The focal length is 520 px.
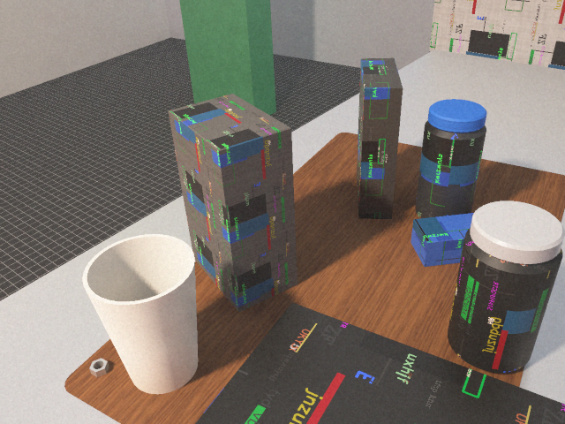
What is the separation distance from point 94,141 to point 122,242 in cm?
219.2

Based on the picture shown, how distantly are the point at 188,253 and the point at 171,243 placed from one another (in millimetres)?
23

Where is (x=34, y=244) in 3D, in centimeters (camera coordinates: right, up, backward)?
(-83.9, -10.9, -176.9)

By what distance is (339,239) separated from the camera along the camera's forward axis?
1.884 ft

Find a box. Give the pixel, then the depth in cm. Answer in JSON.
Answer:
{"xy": [237, 196], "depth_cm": 42.4}

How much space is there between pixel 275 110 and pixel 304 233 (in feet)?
6.894

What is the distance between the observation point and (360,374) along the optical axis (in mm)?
397

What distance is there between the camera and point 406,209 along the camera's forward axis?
61.8 centimetres

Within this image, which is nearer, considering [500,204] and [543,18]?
[500,204]

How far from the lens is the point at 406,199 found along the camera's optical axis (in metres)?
0.637

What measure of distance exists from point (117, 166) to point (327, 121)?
157.6 centimetres

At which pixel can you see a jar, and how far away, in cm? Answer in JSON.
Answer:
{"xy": [450, 158], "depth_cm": 53.1}

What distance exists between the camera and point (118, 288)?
0.413 m

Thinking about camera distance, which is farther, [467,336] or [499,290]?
[467,336]

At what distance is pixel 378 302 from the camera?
49.0cm

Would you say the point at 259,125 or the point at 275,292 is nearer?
the point at 259,125

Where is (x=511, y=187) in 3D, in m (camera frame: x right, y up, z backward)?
(0.284, 0.030, -0.648)

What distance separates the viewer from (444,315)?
47.2 cm

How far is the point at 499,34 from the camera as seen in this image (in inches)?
40.81
